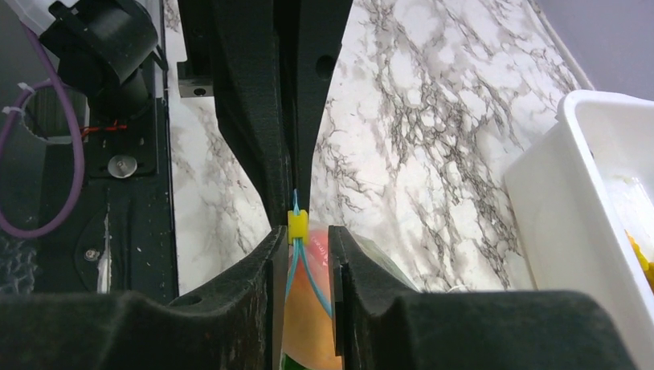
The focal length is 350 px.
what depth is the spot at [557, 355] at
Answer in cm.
Roughly 3.0 cm.
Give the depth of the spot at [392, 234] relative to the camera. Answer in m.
Roughly 0.427 m.
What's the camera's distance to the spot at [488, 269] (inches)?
Roughly 17.1 in.
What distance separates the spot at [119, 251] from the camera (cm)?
Roughly 35.3 cm.
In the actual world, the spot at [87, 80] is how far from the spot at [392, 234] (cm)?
Roughly 36.2 cm.
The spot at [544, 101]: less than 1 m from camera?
Yep.
